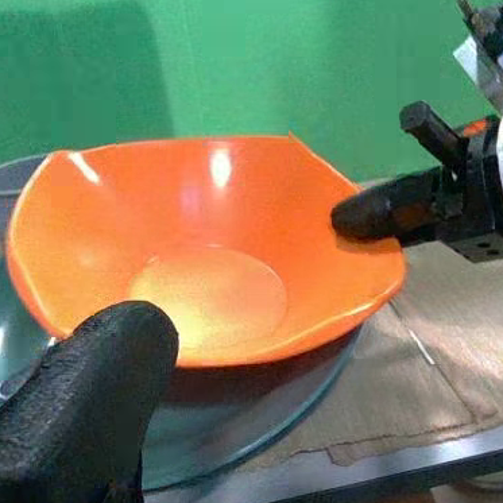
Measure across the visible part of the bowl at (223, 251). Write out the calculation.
Actual size ≈ 18.2 cm
Opposite edges: (7, 262), (396, 243)
Size in pixels = √((396 - 7)² + (262 - 243)²) = 389 px
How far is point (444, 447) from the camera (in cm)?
26.4
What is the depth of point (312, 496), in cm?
24.8
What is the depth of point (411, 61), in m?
0.499
